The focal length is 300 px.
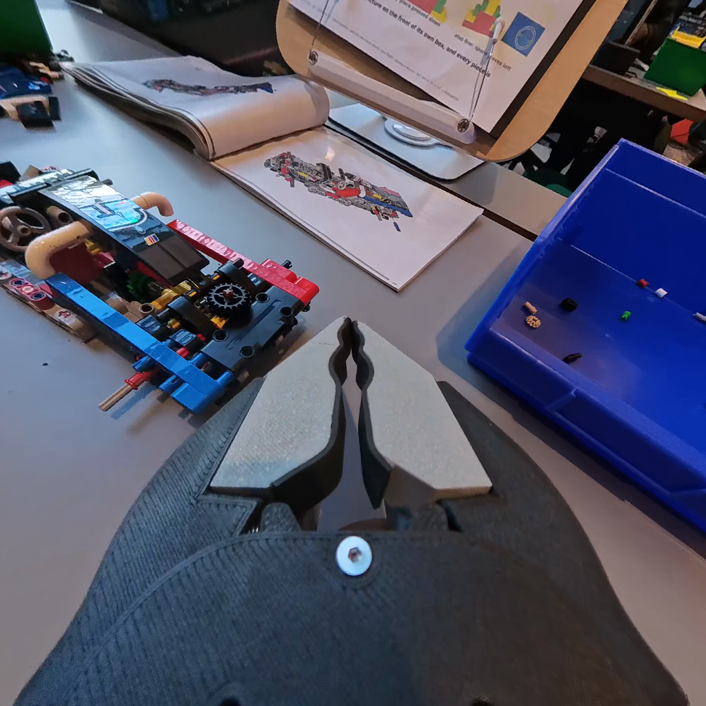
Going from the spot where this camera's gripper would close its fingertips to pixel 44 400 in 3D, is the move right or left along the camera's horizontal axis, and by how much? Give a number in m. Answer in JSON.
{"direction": "left", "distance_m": 0.164}

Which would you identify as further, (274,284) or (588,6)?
(588,6)

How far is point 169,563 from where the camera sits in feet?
0.17

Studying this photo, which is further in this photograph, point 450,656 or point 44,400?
point 44,400

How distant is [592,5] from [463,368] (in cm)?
35.6

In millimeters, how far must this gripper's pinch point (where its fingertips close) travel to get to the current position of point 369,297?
102

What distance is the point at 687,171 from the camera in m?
0.28

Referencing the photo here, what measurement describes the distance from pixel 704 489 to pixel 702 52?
171.8cm

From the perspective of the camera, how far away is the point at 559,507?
0.202ft

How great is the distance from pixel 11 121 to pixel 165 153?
0.14 m

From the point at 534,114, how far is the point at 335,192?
8.61 inches

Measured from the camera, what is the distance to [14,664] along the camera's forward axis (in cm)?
10.7

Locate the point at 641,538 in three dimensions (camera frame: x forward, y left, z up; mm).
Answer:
(177, -173, -111)

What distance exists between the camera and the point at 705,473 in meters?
0.15

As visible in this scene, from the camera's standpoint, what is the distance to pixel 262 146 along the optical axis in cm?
34.8

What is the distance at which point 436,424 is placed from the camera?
0.08 metres

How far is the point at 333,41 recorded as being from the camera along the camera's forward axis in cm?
33.9

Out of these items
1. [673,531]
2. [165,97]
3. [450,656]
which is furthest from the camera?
[165,97]

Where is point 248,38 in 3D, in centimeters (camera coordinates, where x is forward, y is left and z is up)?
(44.1, 15.6, 46.8)

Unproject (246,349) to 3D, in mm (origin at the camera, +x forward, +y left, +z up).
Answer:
(147, 53, 2)

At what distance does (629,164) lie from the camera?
297 mm

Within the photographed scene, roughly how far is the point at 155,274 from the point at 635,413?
0.27m

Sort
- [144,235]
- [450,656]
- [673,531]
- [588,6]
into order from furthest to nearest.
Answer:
[588,6] → [673,531] → [144,235] → [450,656]

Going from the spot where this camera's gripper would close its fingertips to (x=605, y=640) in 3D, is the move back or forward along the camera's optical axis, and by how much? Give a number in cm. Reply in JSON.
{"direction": "back", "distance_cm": 10.9}

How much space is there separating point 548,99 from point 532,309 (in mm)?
220

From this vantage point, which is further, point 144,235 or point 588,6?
point 588,6

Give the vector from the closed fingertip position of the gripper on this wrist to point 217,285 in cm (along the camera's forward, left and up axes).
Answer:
(0.5, 7.2, 2.2)
